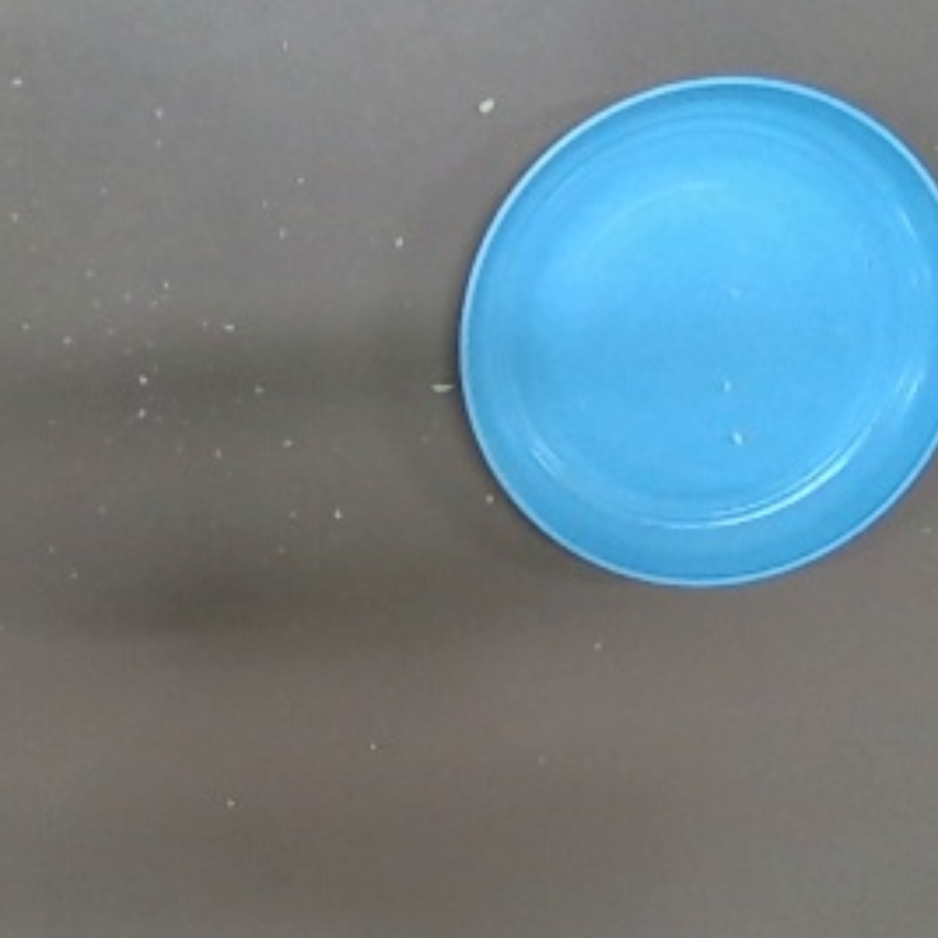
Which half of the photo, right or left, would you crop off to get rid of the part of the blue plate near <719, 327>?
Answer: Right.
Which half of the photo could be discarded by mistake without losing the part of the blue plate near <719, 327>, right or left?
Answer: Left.
